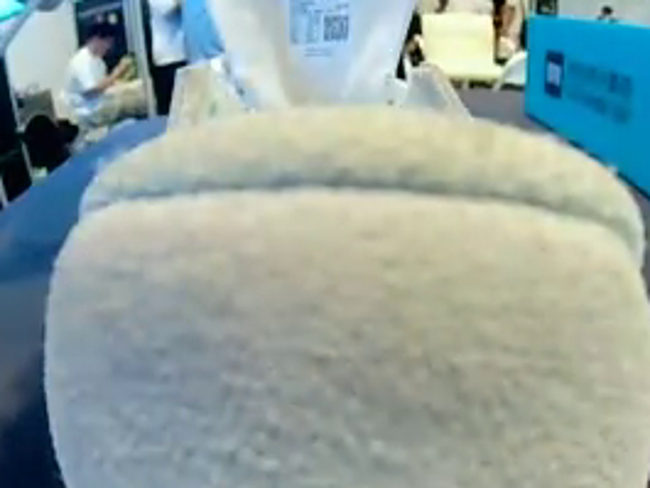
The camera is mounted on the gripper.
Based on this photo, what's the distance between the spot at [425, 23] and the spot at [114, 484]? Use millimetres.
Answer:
3151 millimetres.
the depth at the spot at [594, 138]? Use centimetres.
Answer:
45.0 centimetres.
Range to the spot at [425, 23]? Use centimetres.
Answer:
283.4 centimetres.
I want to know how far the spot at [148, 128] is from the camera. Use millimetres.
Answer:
790 millimetres.
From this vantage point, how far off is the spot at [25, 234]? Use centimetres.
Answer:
42.2 centimetres.
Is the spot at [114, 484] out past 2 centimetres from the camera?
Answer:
Yes.
